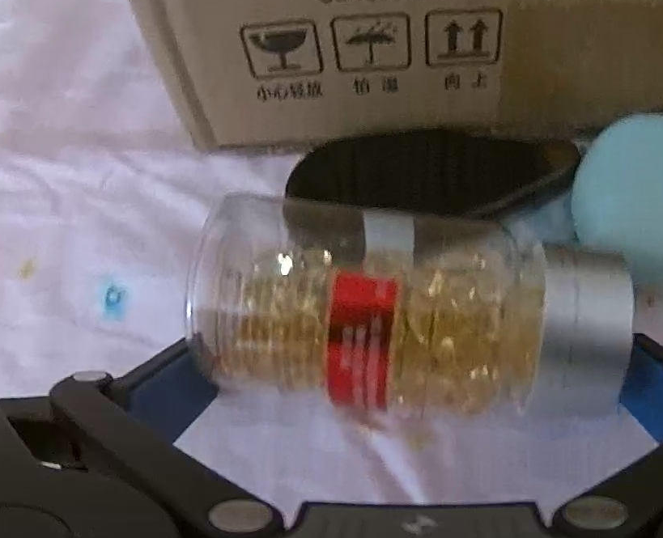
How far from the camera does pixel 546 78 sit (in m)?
0.155

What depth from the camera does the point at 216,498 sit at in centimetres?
6.9

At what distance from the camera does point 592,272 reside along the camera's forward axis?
11.4cm

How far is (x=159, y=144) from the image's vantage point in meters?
0.196

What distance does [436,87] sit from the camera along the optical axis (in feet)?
0.527

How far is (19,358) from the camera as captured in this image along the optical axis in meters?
0.164

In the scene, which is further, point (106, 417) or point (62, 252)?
point (62, 252)

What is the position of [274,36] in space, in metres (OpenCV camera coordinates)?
(-0.016, -0.059, 0.147)

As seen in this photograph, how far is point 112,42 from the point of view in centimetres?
22.7

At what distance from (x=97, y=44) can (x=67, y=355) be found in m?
0.134

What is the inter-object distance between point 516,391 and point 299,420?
0.186 ft

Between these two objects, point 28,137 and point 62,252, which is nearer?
point 62,252

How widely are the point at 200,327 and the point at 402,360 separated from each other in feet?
0.134

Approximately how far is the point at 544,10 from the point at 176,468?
0.430 ft

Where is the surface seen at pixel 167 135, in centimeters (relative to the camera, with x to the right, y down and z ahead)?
(-5.7, -4.4, 19.8)

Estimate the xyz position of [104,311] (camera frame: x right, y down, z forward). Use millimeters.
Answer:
(-67, 14, 169)

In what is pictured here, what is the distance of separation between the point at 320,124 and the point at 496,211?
0.190 feet

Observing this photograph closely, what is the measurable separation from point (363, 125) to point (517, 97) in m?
0.046

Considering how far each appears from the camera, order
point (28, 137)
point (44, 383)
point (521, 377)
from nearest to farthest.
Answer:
point (521, 377)
point (44, 383)
point (28, 137)

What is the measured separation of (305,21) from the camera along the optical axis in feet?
0.466

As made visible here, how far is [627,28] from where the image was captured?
136 mm

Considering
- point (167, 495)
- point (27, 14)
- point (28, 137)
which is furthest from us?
point (27, 14)

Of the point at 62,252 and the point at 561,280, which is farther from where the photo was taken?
the point at 62,252
